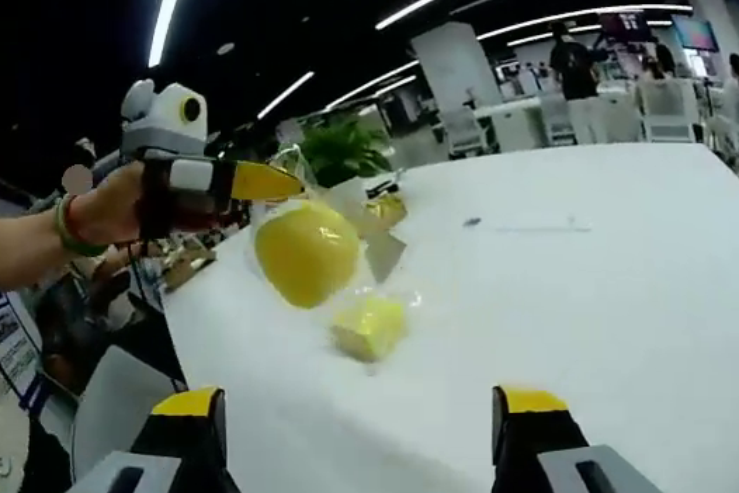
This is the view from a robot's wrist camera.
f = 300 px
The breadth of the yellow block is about 3 inches.
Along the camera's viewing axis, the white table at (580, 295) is 11 inches out.
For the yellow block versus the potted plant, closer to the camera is the yellow block.
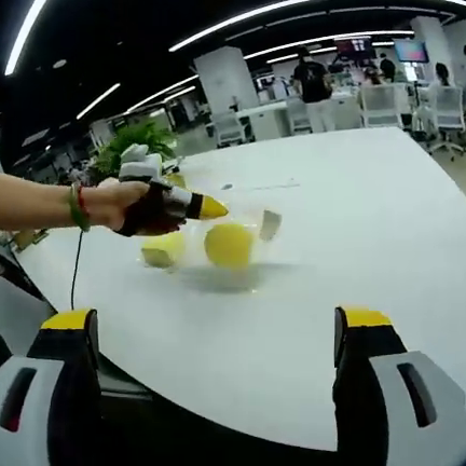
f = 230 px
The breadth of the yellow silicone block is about 3 inches.
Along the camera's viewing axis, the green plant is 36 inches out.
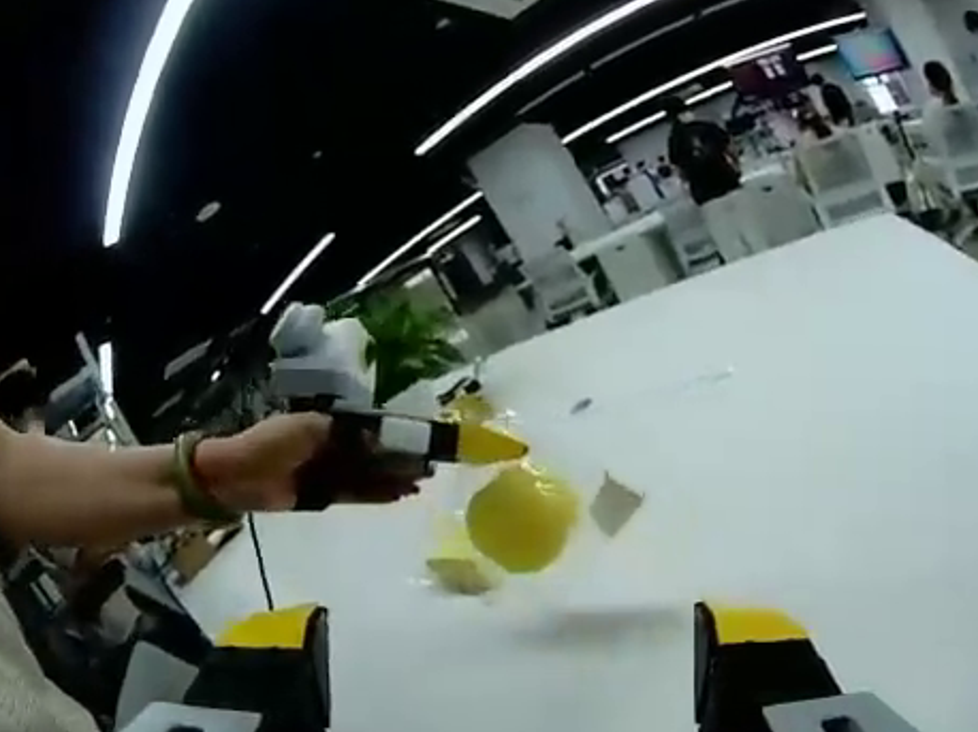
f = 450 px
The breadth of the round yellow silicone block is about 3 inches.
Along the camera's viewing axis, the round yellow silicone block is 12 inches out.
